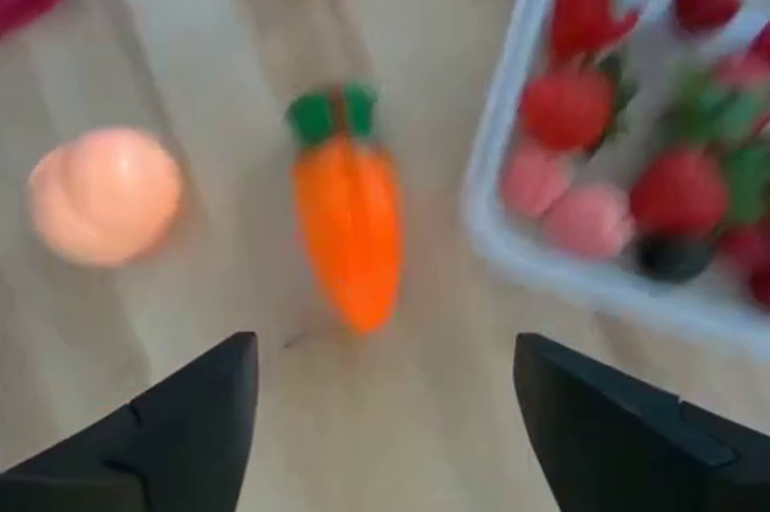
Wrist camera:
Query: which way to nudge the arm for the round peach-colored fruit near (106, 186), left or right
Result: left
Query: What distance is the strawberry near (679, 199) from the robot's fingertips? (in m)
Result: 0.167 metres
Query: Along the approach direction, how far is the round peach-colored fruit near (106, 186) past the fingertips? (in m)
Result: 0.116 metres
